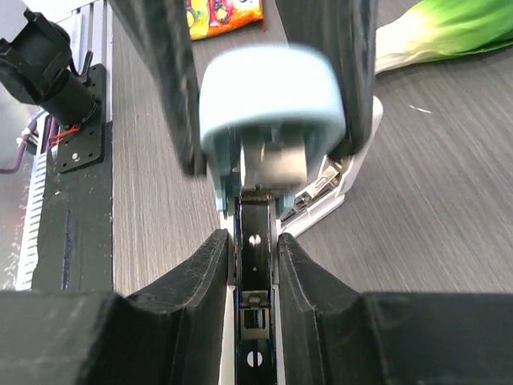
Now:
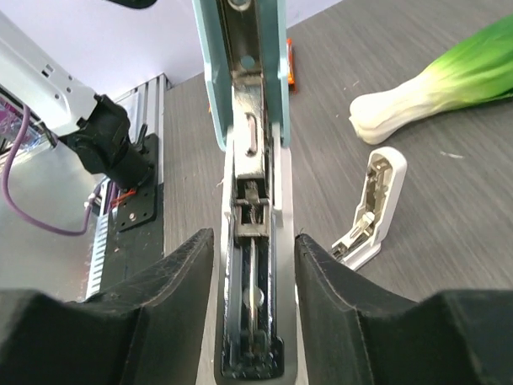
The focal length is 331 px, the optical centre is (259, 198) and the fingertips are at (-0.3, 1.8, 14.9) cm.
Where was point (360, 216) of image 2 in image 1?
[327, 167]
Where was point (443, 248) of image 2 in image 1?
[404, 201]
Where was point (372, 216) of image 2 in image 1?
[339, 167]
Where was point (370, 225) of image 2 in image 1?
[336, 176]
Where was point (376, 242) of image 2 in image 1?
[341, 193]
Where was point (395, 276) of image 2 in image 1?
[356, 228]
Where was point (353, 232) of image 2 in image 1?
[318, 183]
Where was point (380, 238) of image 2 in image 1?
[345, 189]
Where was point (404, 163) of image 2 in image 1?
[381, 112]
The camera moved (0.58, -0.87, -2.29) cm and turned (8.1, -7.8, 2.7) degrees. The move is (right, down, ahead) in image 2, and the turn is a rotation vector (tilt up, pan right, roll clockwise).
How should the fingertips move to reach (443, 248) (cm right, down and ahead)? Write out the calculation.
Match in image 1: (404, 201)
Lens distortion: small
Without the rotation = (404, 201) rotated by (-8.1, 7.8, -2.7) degrees = (465, 242)
Disparity in x = 465 - 443 = 22 px
Pixels from centre = 465 - 259 = 206 px
Depth = (focal length · move right - pixels from centre · move ahead) / disparity = (331 · 0.58 - 206 · (-2.29)) / 22 = (191.98 - (-471.74)) / 22 = 663.72 / 22 = 30.2 cm
Right of the camera ≈ 17.0 cm
Down from the camera ≈ 4.6 cm
From the fingertips = (right, down, depth) - fingertips = (17.0, 4.6, 30.2) - (-0.3, 1.8, 14.9) = (17.3, 2.8, 15.3) cm
Between the fingers? no
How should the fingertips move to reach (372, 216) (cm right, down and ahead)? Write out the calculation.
Match in image 1: (339, 167)
Lens distortion: small
Without the rotation = (339, 167) rotated by (-8.1, 7.8, -2.7) degrees = (388, 209)
Disparity in x = 388 - 372 = 16 px
Pixels from centre = 388 - 259 = 129 px
Depth = (focal length · move right - pixels from centre · move ahead) / disparity = (331 · 0.58 - 129 · (-2.29)) / 16 = (191.98 - (-295.41)) / 16 = 487.39 / 16 = 30.5 cm
Right of the camera = (x - centre x) · depth / focal length = (372 - 259) · 30.5 / 331 = 10.4 cm
Down from the camera = (y - centre y) · depth / focal length = (216 - 198) · 30.5 / 331 = 1.7 cm
From the fingertips = (right, down, depth) - fingertips = (10.4, 1.7, 30.5) - (-0.3, 1.8, 14.9) = (10.7, -0.1, 15.6) cm
Between the fingers? no
